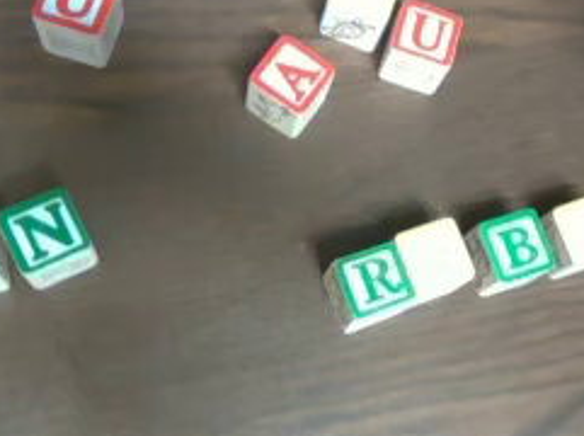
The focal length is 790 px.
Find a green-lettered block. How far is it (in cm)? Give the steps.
Location: (44, 228)
Edge pixels: (29, 198), (66, 280)
Size in pixels = √((66 - 29)² + (280 - 198)²) = 90 px
True size ≈ 3.7 cm
Depth = focal length × true size / size in pixels = 790 × 3.7 / 90 = 32.5 cm
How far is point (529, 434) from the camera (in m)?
0.370
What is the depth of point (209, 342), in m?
0.350
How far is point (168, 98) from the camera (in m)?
0.374
